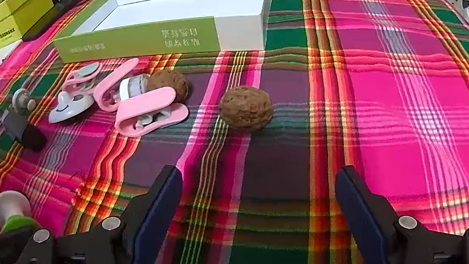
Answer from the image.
the walnut how wide -> About 3.2 centimeters.
Hey, which is nearer the camera, the plaid worktop or the walnut? -> The walnut.
